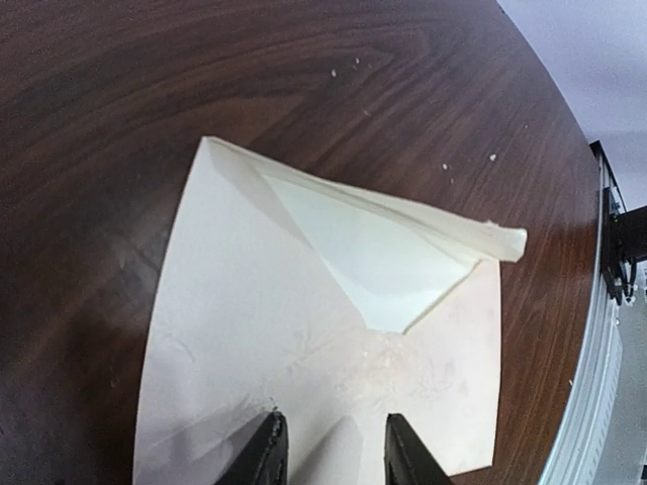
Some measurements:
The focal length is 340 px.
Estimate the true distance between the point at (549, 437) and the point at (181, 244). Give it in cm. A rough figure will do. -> Just about 25 centimeters.
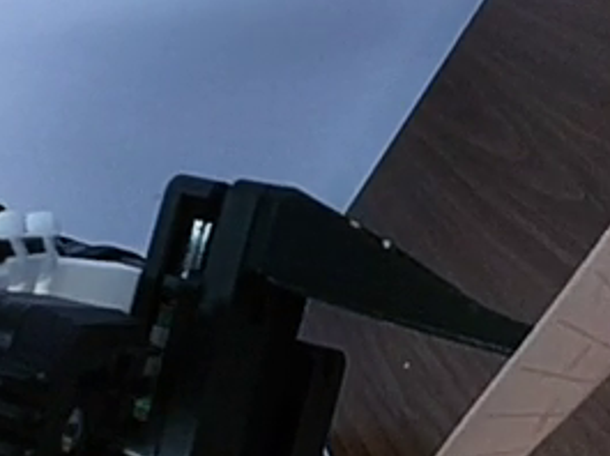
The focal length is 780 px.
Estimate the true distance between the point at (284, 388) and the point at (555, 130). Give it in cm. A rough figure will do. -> Just about 37 centimeters.
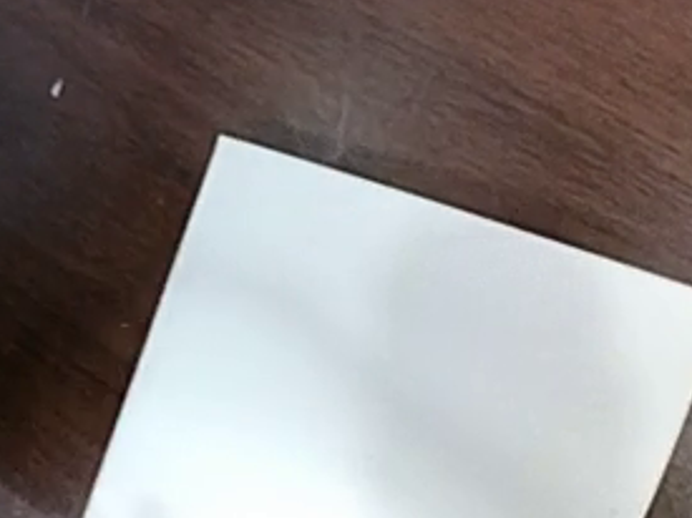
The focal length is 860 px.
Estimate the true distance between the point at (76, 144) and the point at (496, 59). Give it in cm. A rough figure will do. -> Just about 10 centimeters.
